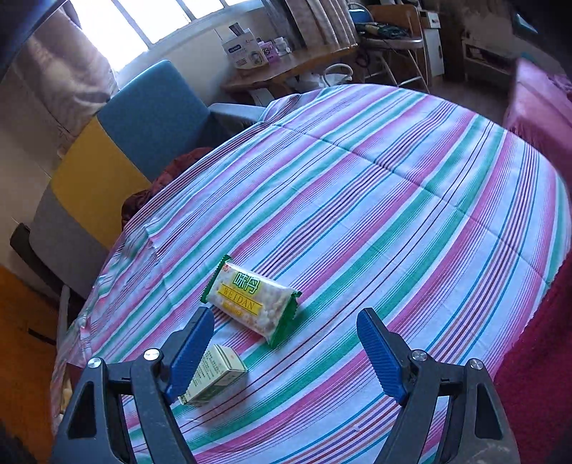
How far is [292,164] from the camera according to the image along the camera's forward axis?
0.314 metres

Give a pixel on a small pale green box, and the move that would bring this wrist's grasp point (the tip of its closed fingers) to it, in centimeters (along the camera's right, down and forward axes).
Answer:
[215,377], offset (-6.1, 7.4, 3.1)

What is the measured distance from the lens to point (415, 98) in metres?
0.301

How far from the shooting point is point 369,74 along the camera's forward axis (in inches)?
42.47

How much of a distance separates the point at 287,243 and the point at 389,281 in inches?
4.55

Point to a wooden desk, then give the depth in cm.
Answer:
(286, 68), 62.4 cm

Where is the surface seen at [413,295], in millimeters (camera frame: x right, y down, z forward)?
(108, 39, 161)

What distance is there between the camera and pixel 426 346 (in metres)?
0.135

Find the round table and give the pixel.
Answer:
(393, 186)

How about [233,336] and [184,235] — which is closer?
[233,336]

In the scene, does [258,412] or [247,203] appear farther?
[247,203]

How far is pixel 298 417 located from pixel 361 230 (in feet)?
0.611

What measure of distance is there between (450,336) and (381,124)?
317mm

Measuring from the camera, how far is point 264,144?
378mm

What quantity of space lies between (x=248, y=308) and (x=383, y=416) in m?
0.153

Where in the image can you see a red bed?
(540, 107)

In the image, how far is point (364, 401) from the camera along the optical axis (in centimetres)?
13.2

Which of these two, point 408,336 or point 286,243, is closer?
point 408,336

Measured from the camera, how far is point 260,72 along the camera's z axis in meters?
0.735

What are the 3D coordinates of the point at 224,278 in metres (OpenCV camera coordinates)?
(-0.064, 0.031, 0.228)

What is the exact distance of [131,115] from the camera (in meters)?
0.591
